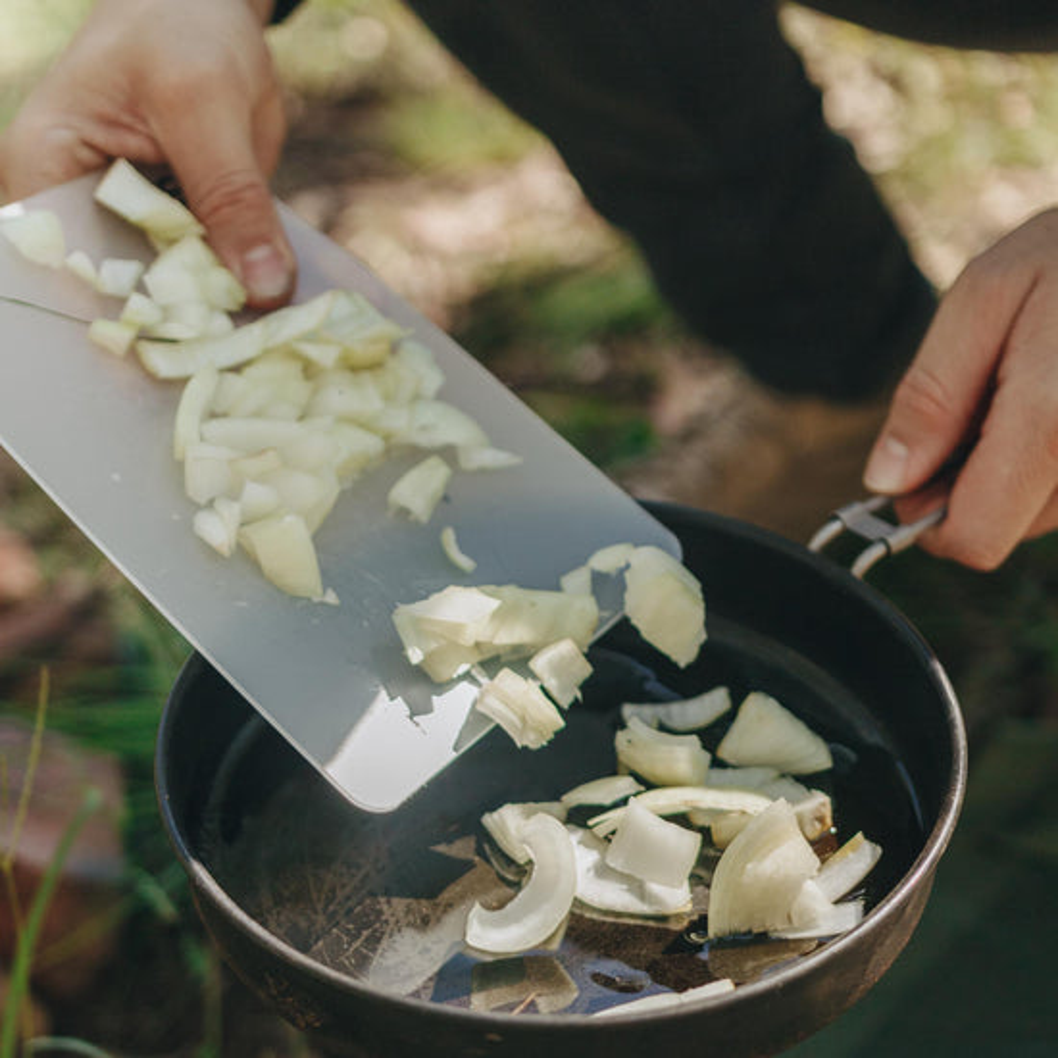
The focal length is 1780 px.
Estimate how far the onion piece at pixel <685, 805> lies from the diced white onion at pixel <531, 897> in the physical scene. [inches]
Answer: 1.6 inches
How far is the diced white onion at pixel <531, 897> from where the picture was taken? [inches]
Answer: 15.0 inches
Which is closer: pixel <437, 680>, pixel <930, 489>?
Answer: pixel <437, 680>
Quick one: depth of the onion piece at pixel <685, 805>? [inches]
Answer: 15.6 inches
